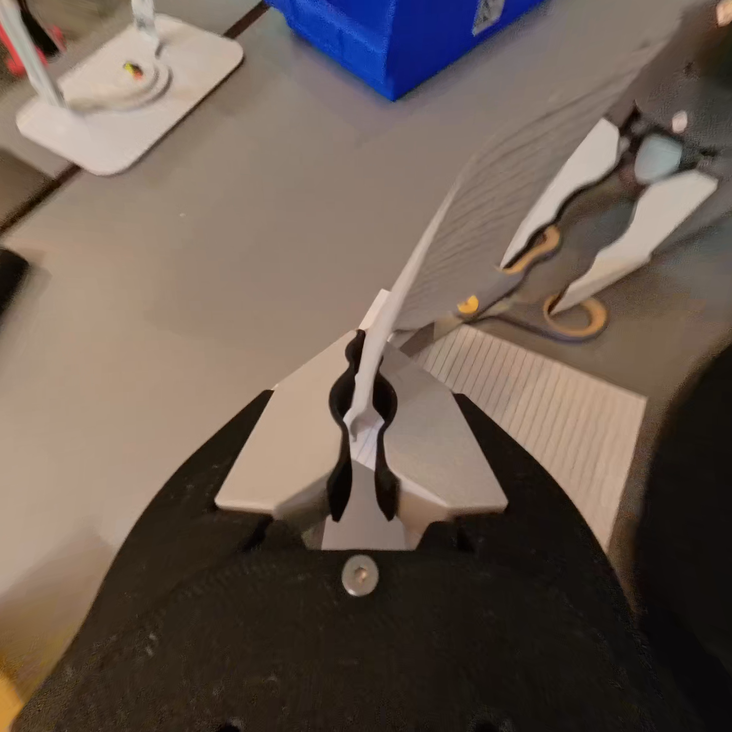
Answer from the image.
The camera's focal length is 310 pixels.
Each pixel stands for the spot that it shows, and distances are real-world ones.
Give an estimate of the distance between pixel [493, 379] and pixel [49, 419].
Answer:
334mm
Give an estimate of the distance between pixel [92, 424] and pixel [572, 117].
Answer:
313mm
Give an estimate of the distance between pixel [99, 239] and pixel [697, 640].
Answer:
504mm
